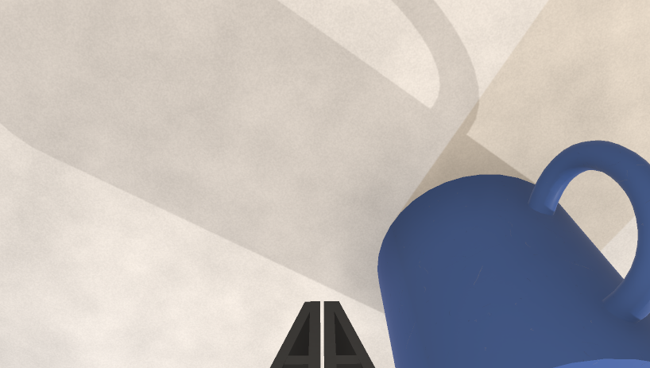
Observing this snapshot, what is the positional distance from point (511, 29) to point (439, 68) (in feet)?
0.10

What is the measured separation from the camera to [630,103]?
22.3cm

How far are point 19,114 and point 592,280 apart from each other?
211mm

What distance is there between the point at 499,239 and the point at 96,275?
172 mm

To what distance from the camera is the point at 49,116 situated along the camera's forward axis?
0.717 feet

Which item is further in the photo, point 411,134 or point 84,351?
point 84,351

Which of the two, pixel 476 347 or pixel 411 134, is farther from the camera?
pixel 411 134

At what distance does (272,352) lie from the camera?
27.4 cm

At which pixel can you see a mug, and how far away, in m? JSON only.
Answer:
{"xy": [522, 276], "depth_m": 0.171}

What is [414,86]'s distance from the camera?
21.7 cm

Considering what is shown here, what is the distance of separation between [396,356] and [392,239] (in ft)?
0.17

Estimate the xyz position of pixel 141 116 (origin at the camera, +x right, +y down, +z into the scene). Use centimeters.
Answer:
(-7.1, -2.6, 22.0)

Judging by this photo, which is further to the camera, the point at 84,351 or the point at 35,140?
the point at 84,351

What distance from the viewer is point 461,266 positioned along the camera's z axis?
0.614 feet

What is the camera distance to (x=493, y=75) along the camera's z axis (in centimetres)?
21.6

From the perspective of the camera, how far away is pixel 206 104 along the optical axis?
218 mm

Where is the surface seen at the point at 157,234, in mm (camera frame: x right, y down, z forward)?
(-72, 21, 243)

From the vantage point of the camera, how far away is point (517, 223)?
0.650ft
